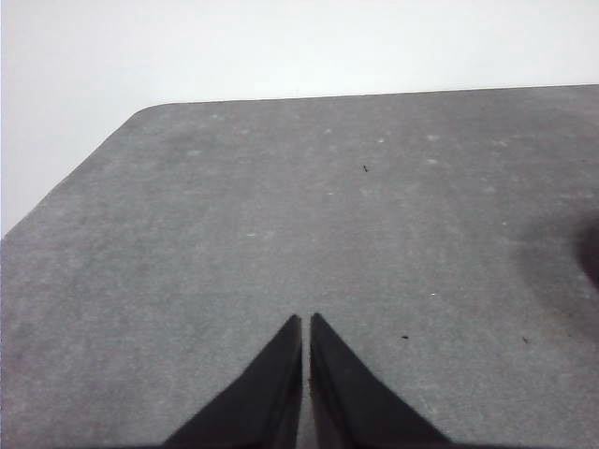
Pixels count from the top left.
<question>Which would the camera see as farther away: the surface at (x=338, y=86) or the surface at (x=88, y=297)?</question>
<answer>The surface at (x=338, y=86) is the more distant one.</answer>
<question>If you measured from the camera, would the surface at (x=524, y=205) or the surface at (x=513, y=253) be closer?</question>
<answer>It looks like the surface at (x=513, y=253) is nearer.</answer>
<question>How far is it from the surface at (x=513, y=253) over to the surface at (x=91, y=331)?</question>
<answer>313 millimetres</answer>
<question>how far is it the surface at (x=88, y=297) to the surface at (x=338, y=86)</question>
<answer>Straight line: 518 millimetres.</answer>
